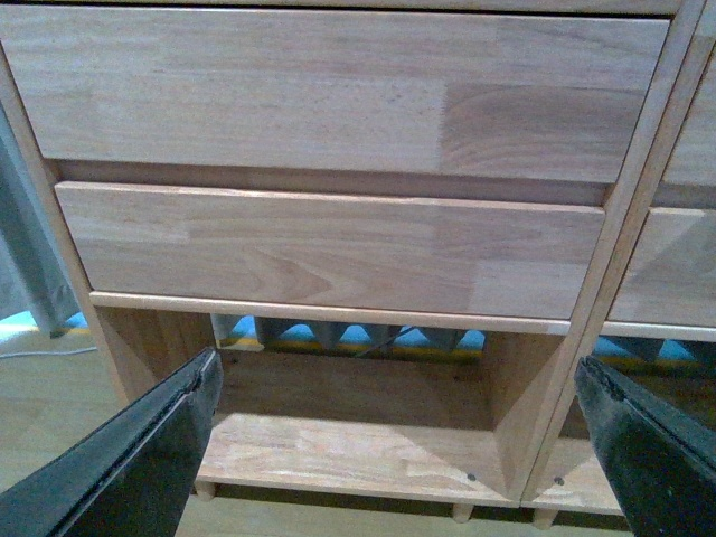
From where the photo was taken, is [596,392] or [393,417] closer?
[596,392]

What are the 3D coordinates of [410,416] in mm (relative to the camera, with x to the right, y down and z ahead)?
(92, 249, 784)

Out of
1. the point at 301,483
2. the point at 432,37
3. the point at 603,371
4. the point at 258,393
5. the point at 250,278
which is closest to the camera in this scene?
the point at 603,371

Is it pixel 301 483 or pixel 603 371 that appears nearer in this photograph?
pixel 603 371

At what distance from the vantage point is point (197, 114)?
1.287ft

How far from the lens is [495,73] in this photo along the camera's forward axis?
1.159ft

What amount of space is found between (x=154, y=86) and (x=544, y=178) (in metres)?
0.351

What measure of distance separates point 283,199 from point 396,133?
0.124 metres

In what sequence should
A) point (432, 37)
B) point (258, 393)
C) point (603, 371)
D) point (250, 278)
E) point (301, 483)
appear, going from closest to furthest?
point (603, 371) < point (432, 37) < point (250, 278) < point (301, 483) < point (258, 393)

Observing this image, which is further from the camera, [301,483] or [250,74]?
[301,483]

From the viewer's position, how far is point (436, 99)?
0.368 m

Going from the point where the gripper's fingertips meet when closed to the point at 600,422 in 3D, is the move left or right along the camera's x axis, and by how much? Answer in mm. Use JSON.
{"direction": "right", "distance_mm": 42}

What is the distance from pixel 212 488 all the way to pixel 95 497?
2.624 feet

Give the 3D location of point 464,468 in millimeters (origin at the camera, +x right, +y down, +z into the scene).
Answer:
(169, 305, 700)

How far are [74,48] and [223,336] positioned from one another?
28.59 inches

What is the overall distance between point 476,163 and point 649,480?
347mm

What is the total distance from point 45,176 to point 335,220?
11.46 inches

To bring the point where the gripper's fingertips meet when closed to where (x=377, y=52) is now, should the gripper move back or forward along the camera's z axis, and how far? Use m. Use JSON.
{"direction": "forward", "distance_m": 0.251}

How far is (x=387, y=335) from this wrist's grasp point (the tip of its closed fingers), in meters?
0.856

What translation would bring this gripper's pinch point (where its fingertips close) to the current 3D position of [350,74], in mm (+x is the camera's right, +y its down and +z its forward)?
(-14, -185, 262)

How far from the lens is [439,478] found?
26.96 inches

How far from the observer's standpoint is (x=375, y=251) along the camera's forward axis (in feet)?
1.480

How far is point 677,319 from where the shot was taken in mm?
468

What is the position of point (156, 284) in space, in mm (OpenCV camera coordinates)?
(-226, 11, 499)

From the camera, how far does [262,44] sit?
0.358 metres

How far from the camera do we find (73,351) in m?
1.067

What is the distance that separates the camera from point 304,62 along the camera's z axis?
0.362m
